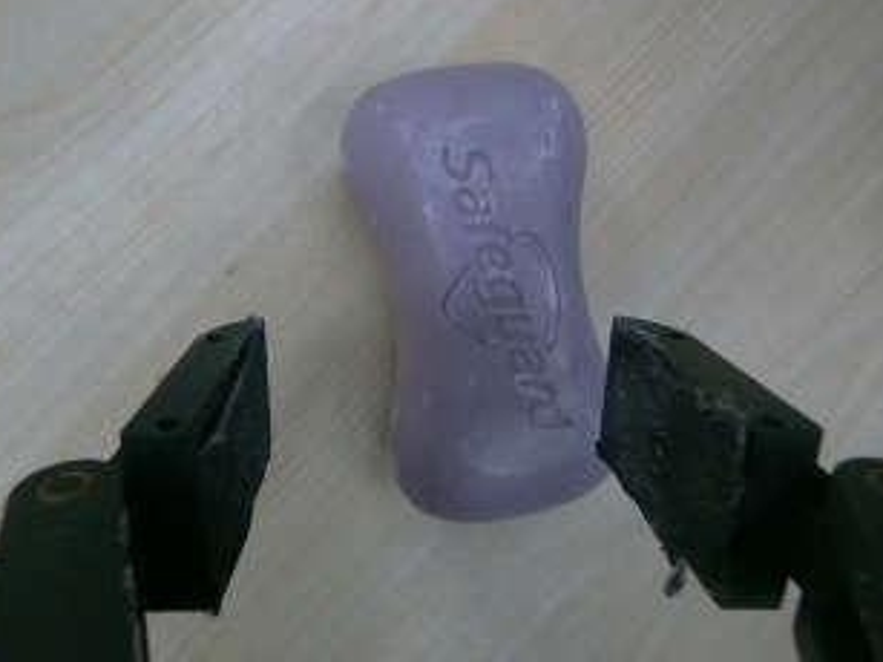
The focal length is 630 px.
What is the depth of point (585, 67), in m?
0.15
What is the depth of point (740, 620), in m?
0.17
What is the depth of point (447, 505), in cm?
12.8
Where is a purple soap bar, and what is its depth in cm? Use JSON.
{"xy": [461, 136], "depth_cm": 12.1}
